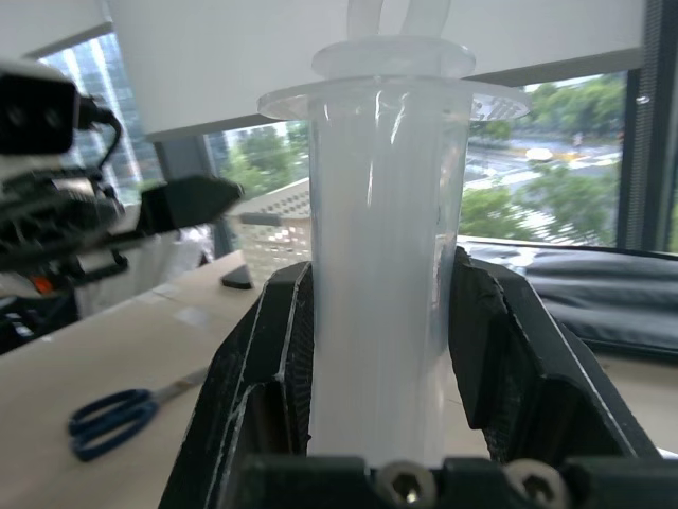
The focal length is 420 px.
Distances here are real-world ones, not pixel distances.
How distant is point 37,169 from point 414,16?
0.20 metres

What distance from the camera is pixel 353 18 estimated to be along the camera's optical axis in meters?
0.09

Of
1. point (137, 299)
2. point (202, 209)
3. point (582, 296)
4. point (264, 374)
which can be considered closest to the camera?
point (264, 374)

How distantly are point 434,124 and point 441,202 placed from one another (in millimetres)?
15

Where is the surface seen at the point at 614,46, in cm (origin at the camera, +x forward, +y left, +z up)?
(57.0, -38.8, 28.9)

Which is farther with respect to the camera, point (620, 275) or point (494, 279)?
point (620, 275)

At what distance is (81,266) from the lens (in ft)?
0.66

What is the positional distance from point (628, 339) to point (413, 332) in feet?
1.18

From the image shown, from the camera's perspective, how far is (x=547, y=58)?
0.60 m

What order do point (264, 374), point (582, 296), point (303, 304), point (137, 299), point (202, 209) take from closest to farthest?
1. point (264, 374)
2. point (303, 304)
3. point (202, 209)
4. point (582, 296)
5. point (137, 299)

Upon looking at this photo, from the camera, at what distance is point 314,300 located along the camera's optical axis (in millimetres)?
96

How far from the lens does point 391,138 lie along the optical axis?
0.262ft

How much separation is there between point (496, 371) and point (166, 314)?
60.3 cm

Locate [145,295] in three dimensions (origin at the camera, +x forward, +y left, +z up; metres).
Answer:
(0.690, 0.313, -0.067)

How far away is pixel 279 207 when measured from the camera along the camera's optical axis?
0.63m

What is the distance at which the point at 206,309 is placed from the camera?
1.938ft

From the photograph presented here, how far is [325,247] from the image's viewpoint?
0.09 meters

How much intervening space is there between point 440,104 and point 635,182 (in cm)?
75.0

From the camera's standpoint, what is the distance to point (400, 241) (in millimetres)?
85

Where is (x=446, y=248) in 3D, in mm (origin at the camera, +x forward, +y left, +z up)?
(89, -24, 1)

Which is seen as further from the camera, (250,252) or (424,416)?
(250,252)

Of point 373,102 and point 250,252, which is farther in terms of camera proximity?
point 250,252
